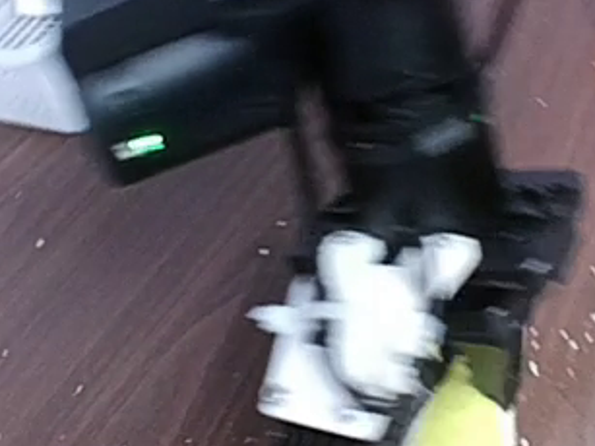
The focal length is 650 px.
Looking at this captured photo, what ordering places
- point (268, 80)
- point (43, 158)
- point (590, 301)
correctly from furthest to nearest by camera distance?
1. point (43, 158)
2. point (590, 301)
3. point (268, 80)

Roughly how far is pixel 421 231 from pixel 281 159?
217 mm

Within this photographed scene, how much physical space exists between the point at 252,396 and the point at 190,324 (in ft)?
0.188

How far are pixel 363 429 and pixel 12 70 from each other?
0.999 feet

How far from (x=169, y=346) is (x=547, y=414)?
0.648 feet

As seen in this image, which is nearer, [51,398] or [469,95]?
[469,95]

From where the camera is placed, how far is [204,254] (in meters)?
0.379

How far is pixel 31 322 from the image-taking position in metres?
0.368

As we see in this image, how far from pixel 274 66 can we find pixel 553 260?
0.109 metres

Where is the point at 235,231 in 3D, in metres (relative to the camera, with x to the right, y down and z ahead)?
(-0.037, 0.005, 0.387)

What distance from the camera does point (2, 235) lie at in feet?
1.356

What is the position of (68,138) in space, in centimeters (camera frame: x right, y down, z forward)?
(-17.1, -6.0, 46.5)

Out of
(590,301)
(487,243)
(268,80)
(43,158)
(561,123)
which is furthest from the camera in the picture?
(43,158)

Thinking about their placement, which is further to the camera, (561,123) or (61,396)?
(561,123)

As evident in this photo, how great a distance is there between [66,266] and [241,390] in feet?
0.471

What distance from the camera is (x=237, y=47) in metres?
0.178

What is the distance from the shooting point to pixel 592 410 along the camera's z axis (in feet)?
0.934

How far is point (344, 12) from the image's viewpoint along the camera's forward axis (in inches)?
7.10

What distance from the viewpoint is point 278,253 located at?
372 millimetres

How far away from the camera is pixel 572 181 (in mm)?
225

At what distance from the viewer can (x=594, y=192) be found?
36.3cm

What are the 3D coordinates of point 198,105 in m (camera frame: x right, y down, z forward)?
(-0.028, -0.033, 0.182)

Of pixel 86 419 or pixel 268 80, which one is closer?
pixel 268 80
